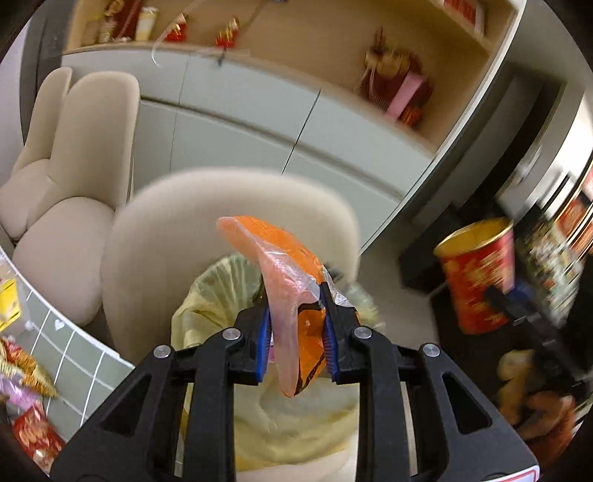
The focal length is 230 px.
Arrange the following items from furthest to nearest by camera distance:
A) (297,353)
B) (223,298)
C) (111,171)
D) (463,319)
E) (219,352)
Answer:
(111,171)
(223,298)
(463,319)
(297,353)
(219,352)

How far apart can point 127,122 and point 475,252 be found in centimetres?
73.8

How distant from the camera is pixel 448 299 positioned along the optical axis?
1503mm

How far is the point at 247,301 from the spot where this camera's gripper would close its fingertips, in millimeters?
193

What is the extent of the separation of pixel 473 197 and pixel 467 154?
0.57m

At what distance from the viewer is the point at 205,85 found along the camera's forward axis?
544 mm

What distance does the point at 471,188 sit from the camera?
2.03 meters

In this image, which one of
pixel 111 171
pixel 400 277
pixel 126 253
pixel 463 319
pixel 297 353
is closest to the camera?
pixel 297 353

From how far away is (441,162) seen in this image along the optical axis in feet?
6.37

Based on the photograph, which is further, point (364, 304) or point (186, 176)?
point (364, 304)

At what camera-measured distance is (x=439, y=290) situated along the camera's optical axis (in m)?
1.63

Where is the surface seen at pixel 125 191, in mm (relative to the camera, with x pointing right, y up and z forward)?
(-496, 132, 528)

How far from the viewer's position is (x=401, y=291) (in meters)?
1.60

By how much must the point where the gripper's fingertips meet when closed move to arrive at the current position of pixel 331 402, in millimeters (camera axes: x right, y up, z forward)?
(31, -104, 21)

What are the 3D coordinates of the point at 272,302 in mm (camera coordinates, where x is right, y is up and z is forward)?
(-10, -30, 101)

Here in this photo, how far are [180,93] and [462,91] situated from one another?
932 millimetres

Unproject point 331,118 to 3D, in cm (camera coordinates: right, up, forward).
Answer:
(10.7, 34.2, 59.0)

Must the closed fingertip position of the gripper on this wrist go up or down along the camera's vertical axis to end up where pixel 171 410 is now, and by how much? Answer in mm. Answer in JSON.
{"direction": "down", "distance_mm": 18}

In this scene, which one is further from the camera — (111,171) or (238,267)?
(111,171)

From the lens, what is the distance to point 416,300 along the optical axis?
1.60 meters

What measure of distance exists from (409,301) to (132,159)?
73.88 inches

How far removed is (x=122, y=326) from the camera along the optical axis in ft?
0.65

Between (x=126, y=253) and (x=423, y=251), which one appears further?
(x=423, y=251)

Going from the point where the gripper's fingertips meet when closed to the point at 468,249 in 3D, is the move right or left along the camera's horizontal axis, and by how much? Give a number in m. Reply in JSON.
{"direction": "right", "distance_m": 0.131}

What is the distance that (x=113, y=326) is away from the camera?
19.5 centimetres

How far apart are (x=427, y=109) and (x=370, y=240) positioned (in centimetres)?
59.5

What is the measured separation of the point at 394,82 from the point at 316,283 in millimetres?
905
